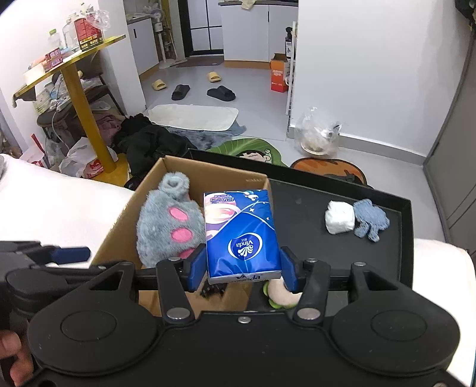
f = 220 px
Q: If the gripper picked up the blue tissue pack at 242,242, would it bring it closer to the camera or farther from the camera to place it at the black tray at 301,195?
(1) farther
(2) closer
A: 1
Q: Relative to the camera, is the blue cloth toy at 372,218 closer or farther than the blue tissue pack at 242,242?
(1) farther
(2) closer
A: 1
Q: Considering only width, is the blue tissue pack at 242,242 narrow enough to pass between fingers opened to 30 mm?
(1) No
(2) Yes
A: 1
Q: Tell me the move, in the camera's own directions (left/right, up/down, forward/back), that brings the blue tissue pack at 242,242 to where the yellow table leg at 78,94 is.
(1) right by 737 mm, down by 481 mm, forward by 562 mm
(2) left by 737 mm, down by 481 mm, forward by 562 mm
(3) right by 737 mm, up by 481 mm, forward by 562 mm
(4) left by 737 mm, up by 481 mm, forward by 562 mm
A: 4
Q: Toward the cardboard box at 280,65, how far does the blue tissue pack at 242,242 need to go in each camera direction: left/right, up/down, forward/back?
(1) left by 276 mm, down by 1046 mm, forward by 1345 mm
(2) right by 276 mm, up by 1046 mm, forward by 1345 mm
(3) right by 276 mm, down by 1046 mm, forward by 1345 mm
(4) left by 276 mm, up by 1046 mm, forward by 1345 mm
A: 2
